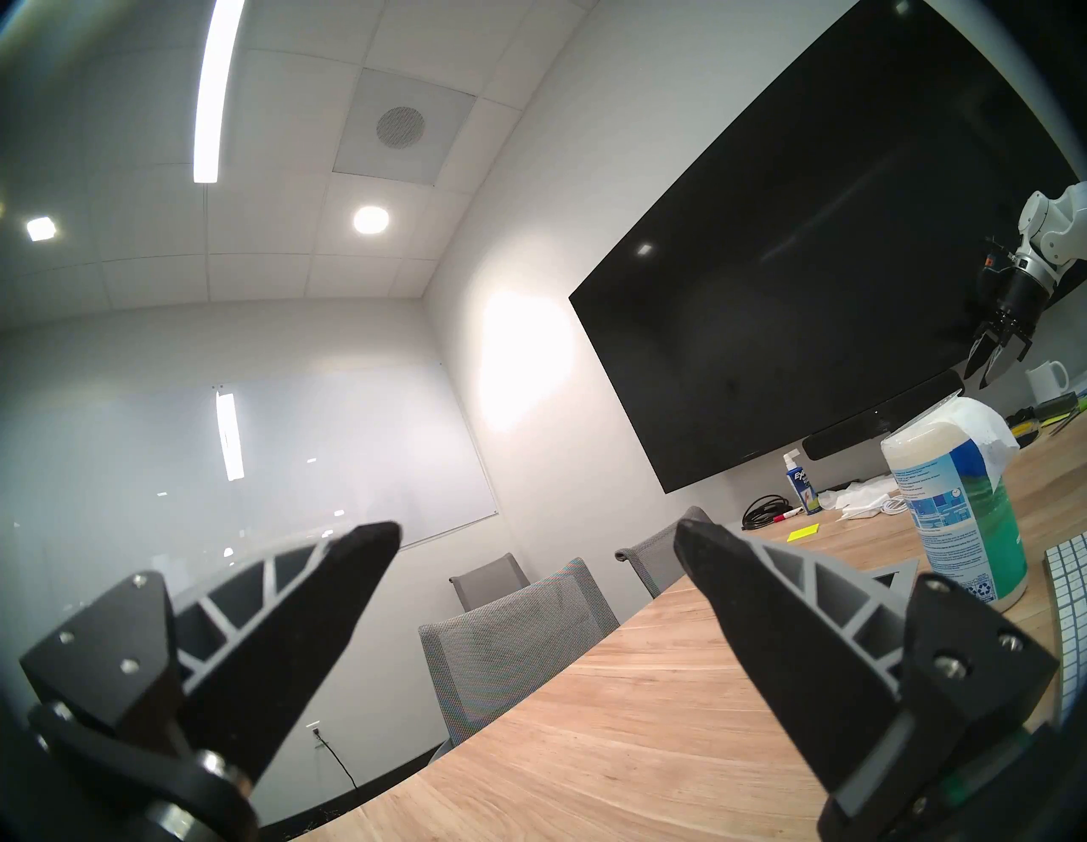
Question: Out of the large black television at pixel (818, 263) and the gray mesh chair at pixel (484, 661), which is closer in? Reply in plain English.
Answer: Of the gray mesh chair at pixel (484, 661) and the large black television at pixel (818, 263), the one nearer the lens is the gray mesh chair.

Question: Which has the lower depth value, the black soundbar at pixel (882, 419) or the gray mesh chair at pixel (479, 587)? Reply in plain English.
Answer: Between the black soundbar at pixel (882, 419) and the gray mesh chair at pixel (479, 587), the lens is nearest to the black soundbar.

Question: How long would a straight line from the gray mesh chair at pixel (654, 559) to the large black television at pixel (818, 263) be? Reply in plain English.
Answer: The direct distance between the gray mesh chair at pixel (654, 559) and the large black television at pixel (818, 263) works out to 96.3 cm.

